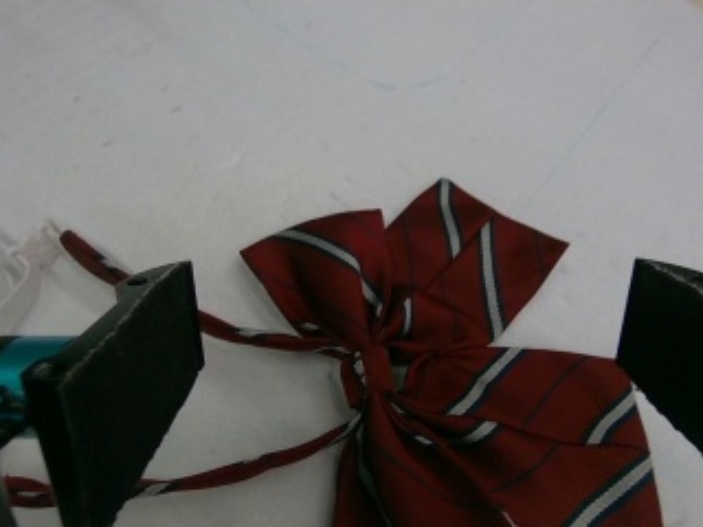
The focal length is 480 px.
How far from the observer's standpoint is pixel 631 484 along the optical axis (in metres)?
0.145

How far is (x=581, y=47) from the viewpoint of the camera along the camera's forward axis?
260 mm

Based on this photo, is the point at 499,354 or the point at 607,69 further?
the point at 607,69

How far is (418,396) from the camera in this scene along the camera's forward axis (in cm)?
15.6

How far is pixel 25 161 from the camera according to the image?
196 millimetres

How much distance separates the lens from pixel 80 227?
7.23 inches

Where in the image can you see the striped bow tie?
(442, 363)

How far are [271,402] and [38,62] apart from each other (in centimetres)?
19.5

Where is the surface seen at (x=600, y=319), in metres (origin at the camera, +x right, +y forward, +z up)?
(0.096, 0.182, -0.022)

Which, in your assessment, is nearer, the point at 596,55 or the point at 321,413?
the point at 321,413

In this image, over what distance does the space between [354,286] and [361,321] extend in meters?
0.013

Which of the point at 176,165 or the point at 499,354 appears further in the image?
the point at 176,165

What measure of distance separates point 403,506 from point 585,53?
0.248 metres

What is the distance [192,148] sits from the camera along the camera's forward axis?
8.10 inches

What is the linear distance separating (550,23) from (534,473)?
243 mm

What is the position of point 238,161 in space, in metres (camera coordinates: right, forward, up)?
(-0.048, 0.204, 0.044)

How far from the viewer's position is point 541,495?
5.54 inches

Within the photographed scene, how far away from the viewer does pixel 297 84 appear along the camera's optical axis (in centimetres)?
22.9
